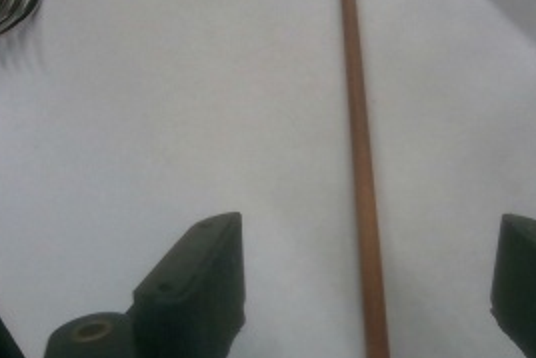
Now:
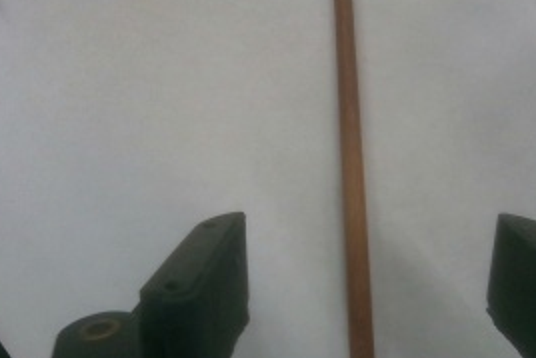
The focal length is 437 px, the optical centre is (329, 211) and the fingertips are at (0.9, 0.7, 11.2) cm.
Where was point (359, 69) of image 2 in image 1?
[368, 109]
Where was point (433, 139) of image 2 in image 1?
[438, 171]
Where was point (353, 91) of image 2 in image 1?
[363, 128]
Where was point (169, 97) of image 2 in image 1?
[193, 136]
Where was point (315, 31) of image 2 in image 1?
[327, 76]
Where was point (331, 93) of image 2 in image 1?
[343, 131]
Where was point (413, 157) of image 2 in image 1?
[420, 188]
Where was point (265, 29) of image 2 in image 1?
[282, 75]
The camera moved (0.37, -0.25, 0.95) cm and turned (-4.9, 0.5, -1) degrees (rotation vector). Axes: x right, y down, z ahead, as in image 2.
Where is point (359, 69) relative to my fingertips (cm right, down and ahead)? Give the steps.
Same point in image 1: (368, 109)
Lens distortion: small
Corrected for the turn = (368, 109) rotated by (4.9, -0.5, 1) degrees = (367, 69)
Parallax in x = 367 - 359 = 8 px, too small to triangulate
Depth by eye ≈ 15.2 cm
Right of the camera = (x - centre x) · depth / focal length = (359 - 329) · 15.2 / 437 = 1.0 cm
Down from the camera = (y - centre y) · depth / focal length = (69 - 211) · 15.2 / 437 = -4.9 cm
Offset = (right, down, depth) - fingertips = (1.0, -4.9, 15.2) - (0.9, 0.7, 11.2) = (0.1, -5.6, 4.0) cm
Between the fingers? no
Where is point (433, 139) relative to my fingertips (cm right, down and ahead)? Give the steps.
Same point in image 1: (438, 171)
Lens distortion: small
Corrected for the turn = (438, 171) rotated by (4.9, -0.5, 1) degrees = (436, 135)
Parallax in y = 135 - 139 = -4 px, too small to triangulate
Depth by eye ≈ 14.8 cm
Right of the camera = (x - centre x) · depth / focal length = (433 - 329) · 14.8 / 437 = 3.5 cm
Down from the camera = (y - centre y) · depth / focal length = (139 - 211) · 14.8 / 437 = -2.4 cm
Offset = (right, down, depth) - fingertips = (3.5, -2.4, 14.8) - (0.9, 0.7, 11.2) = (2.6, -3.1, 3.6) cm
Between the fingers? no
